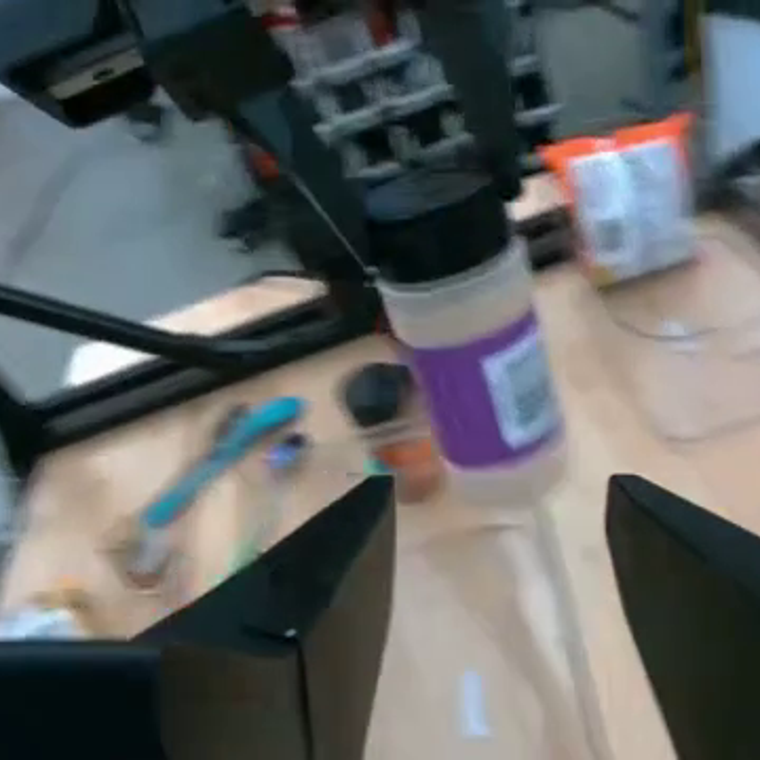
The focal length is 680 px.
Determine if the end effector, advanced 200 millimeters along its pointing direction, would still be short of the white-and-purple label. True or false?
False
